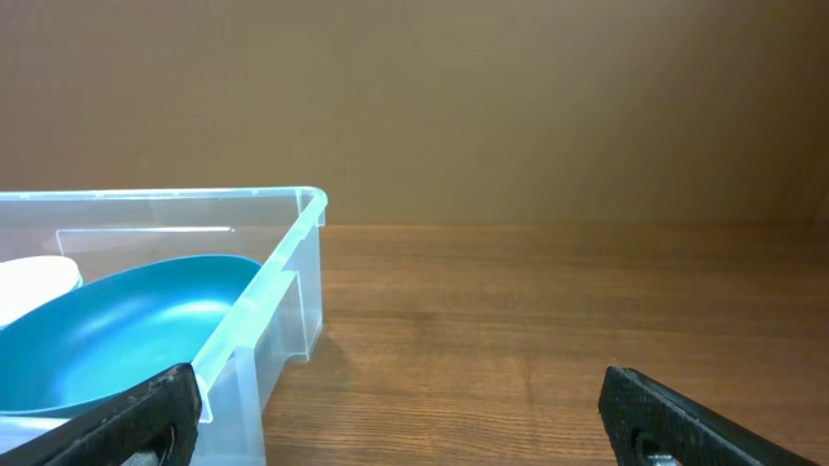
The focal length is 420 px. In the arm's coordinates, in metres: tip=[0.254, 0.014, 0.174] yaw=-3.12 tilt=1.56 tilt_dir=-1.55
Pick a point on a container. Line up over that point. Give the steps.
Container: pixel (119, 231)
Spot straight below the gripper: below the image
Error right in the image ≈ -0.298 m
Error up in the image ≈ 0.306 m
Image right, in the arm's axes = (cos(yaw), sin(yaw)) = (cos(-3.12), sin(-3.12)) = (-1.000, -0.022)
Image up, in the arm's axes = (-sin(yaw), cos(yaw)) = (0.022, -1.000)
Move = error right × image right + error up × image up = -0.298 × (-1.000, -0.022) + 0.306 × (0.022, -1.000) = (0.305, -0.299) m
Goal = tip + move = (0.254, 0.014) + (0.305, -0.299) = (0.559, -0.285) m
Length of the move = √(0.305² + (-0.299)²) = 0.427 m
Lined up already (within 0.02 m)? 0.427 ≥ 0.02, so no
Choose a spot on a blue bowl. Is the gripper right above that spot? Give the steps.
Blue bowl: pixel (127, 325)
Spot straight below the gripper: below the image
Error right in the image ≈ -0.263 m
Error up in the image ≈ 0.232 m
Image right, in the arm's axes = (cos(yaw), sin(yaw)) = (cos(-3.12), sin(-3.12)) = (-1.000, -0.022)
Image up, in the arm's axes = (-sin(yaw), cos(yaw)) = (0.022, -1.000)
Move = error right × image right + error up × image up = -0.263 × (-1.000, -0.022) + 0.232 × (0.022, -1.000) = (0.268, -0.226) m
Goal = tip + move = (0.254, 0.014) + (0.268, -0.226) = (0.522, -0.212) m
Length of the move = √(0.268² + (-0.226)²) = 0.351 m
Lined up (within 0.02 m)? 0.351 ≥ 0.02, so no
